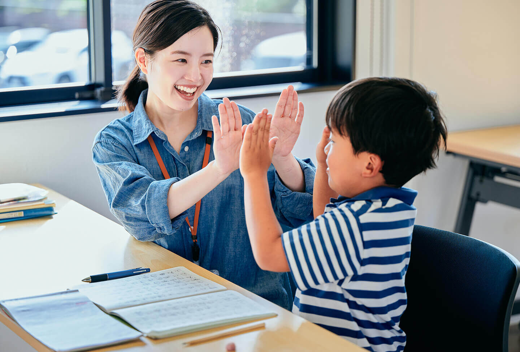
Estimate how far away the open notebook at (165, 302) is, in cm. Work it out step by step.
Edge pixels: (78, 287), (275, 315)
Actual span across the line of sight ≈ 38.6 cm
Span in the image = √((275 − 78)² + (315 − 287)²) = 199 px
Focal length ≈ 1260 px
Distance from the camera = focal length × actual span ÷ span in the image = 1260 × 38.6 ÷ 199 = 244.4 cm
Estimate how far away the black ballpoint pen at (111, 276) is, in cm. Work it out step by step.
Edge pixels: (82, 280), (150, 269)
Actual span across the line of sight ≈ 14.3 cm
Span in the image = √((150 − 82)² + (280 − 269)²) = 69 px
Distance from the camera = focal length × actual span ÷ span in the image = 1260 × 14.3 ÷ 69 = 261.1 cm
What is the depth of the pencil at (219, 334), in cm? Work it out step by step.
Edge pixels: (183, 344), (264, 325)
Actual span across the line of sight ≈ 15.5 cm
Span in the image = √((264 − 183)² + (344 − 325)²) = 83 px
Distance from the camera = focal length × actual span ÷ span in the image = 1260 × 15.5 ÷ 83 = 235.3 cm
